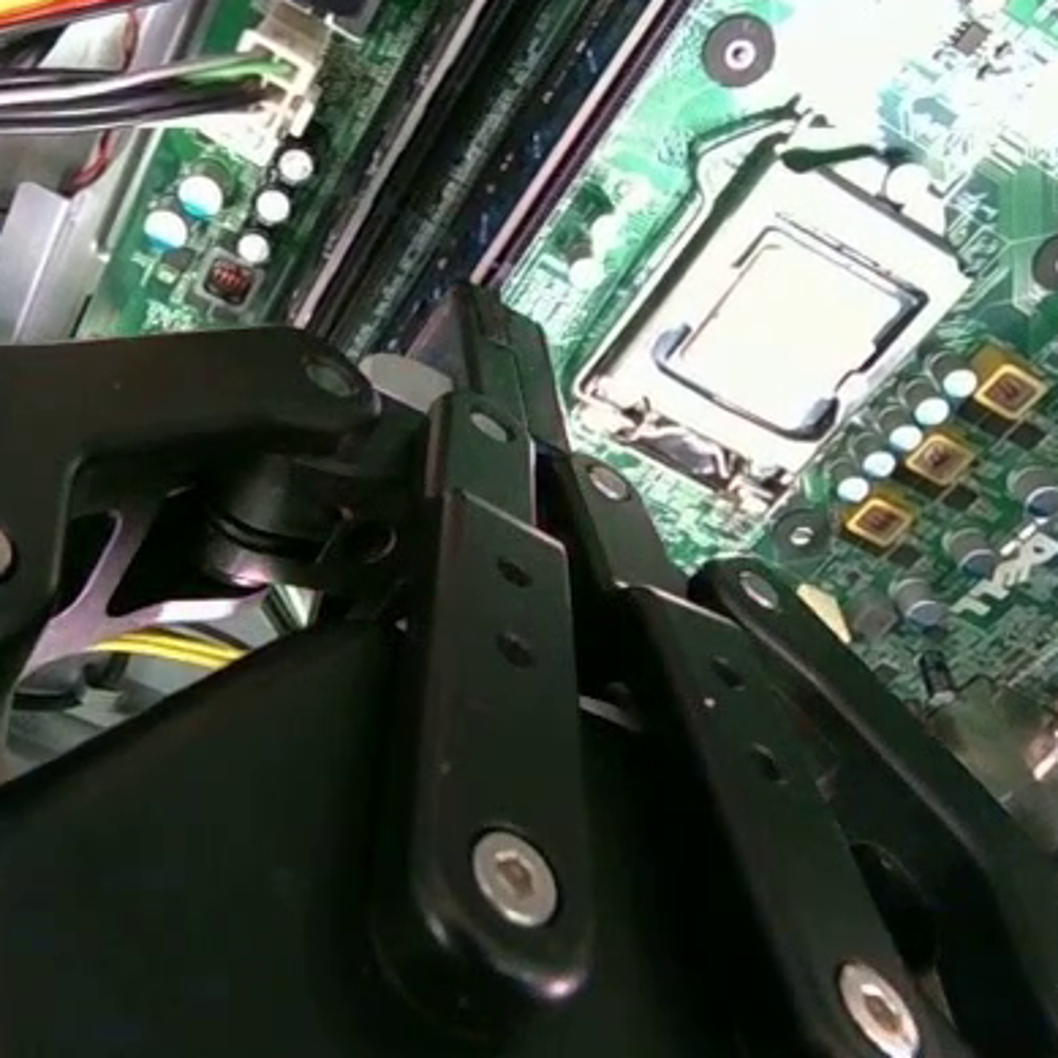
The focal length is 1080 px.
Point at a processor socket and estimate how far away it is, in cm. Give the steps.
Position in the image: (803, 289)
Edge pixels: (662, 462), (880, 198)
Size in pixels = √((880 − 662)² + (462 − 198)²) = 342 px
Actual size ≈ 6.6 cm
Distance = focal length × actual size ÷ size in pixels = 1080 × 6.6 ÷ 342 = 20.8 cm
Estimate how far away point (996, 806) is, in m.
0.099
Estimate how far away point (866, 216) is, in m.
0.190
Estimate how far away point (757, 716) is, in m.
0.089
